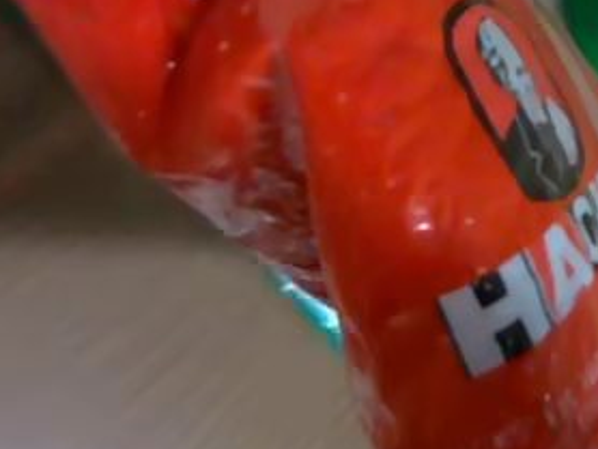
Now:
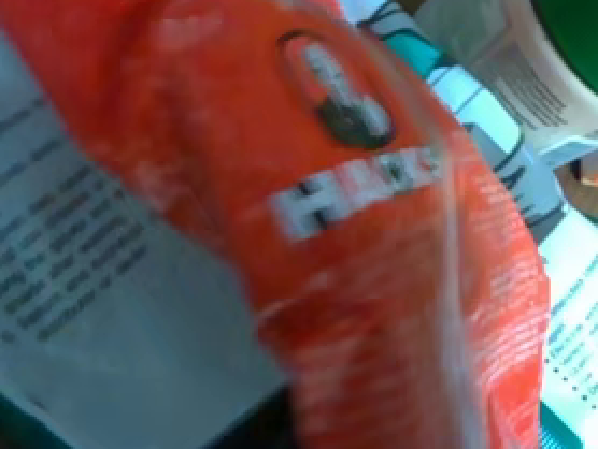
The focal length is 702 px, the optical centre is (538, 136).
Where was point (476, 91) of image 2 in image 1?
hidden
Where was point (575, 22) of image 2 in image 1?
[586, 31]
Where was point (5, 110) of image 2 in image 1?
hidden
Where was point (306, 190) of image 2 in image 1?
moved
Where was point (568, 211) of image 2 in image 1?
hidden
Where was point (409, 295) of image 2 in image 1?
moved
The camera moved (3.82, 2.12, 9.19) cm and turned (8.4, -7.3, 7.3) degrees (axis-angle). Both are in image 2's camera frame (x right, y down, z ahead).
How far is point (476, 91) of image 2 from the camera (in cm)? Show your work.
Match in image 1: hidden, so can't triangulate
Estimated depth ≈ 17.4 cm
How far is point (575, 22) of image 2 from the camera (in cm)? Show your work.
Match in image 1: (586, 31)
Lens distortion: small
Without the rotation = (586, 31) rotated by (-8.4, 7.3, -7.3) degrees = (669, 123)
Disparity in y = 123 − 22 = 101 px
Pixels from centre = 123 − 136 = -13 px
Depth = (focal length × move down − pixels from centre × move ahead) / disparity = (702 × 2.12 − (-13) × 9.19) / 101 = (1488.24 − (-119.47)) / 101 = 1607.71 / 101 = 15.9 cm
